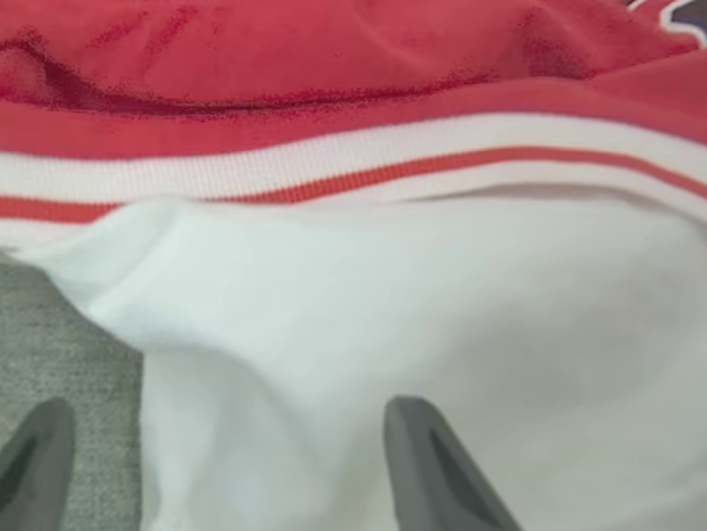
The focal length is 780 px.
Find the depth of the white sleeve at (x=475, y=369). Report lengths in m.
Approximately 0.124m
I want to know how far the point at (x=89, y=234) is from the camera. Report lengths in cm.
Approximately 11.6cm
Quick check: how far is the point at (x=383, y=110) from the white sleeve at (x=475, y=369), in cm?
Approximately 5.1cm
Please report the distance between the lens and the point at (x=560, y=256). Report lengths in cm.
Approximately 13.3cm
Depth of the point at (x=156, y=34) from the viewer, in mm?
Approximately 128mm
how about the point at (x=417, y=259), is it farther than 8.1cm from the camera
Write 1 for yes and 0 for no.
1
